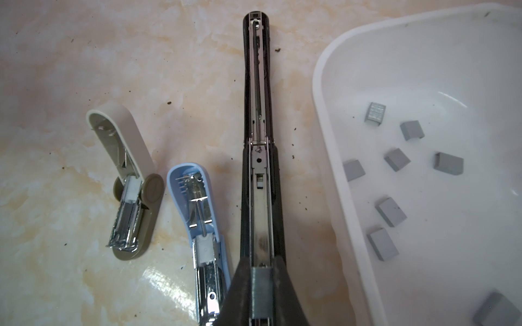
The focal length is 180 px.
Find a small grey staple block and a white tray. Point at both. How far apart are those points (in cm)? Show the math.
Small grey staple block: pixel (381, 242), depth ≈ 13.4 cm
White tray: pixel (435, 65), depth ≈ 15.3 cm
Gap across the image ≈ 14.4 cm
Depth gap = 15.3 - 13.4 = 1.9 cm
Distance = √(gap across the image² + depth gap²) = √(14.4² + 1.9²) = 14.5 cm
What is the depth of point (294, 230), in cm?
14.8
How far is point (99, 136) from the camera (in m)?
0.12
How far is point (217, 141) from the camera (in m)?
0.18
